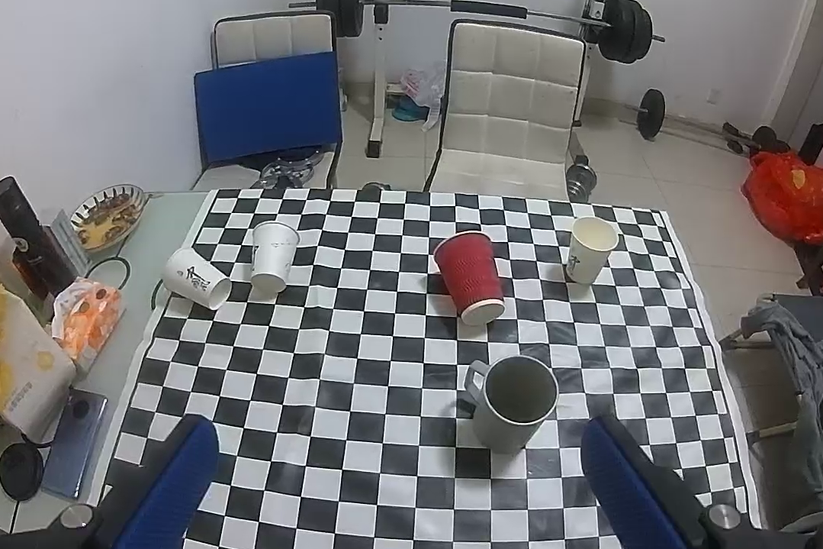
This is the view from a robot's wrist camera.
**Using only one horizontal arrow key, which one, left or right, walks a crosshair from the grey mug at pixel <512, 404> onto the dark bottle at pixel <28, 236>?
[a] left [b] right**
[a] left

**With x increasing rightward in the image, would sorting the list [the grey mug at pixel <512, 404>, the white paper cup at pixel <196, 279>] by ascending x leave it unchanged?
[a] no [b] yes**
[a] no

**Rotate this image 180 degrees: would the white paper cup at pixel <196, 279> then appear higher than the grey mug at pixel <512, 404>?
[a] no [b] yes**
[a] no

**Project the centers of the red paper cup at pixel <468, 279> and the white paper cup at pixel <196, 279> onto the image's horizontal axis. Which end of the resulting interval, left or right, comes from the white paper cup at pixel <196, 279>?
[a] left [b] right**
[a] left

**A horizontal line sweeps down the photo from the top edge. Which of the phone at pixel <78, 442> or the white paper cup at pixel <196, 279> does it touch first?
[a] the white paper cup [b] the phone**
[a] the white paper cup

